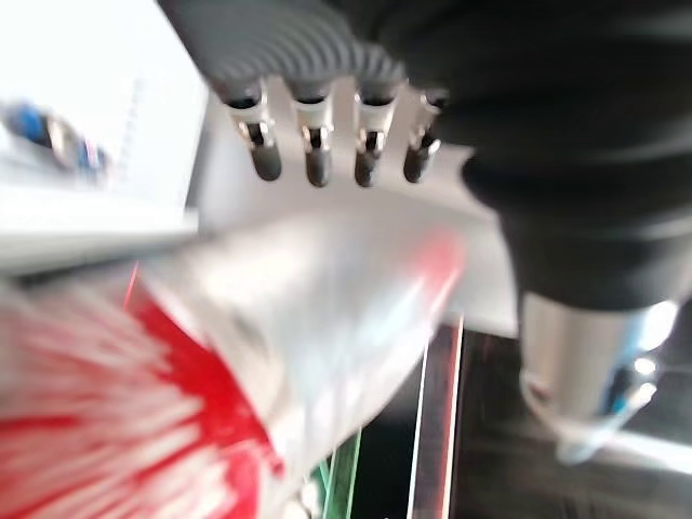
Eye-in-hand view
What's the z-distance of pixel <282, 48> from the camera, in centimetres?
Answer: 8.3 cm or so.
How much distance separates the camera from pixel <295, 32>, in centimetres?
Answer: The depth is 7.5 cm.
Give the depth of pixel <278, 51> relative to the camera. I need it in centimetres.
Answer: I'd say 8.5 cm.
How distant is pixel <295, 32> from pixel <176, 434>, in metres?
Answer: I get 0.113 m.
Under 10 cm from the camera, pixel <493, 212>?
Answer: Yes
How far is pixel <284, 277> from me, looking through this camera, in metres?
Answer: 0.169 m.
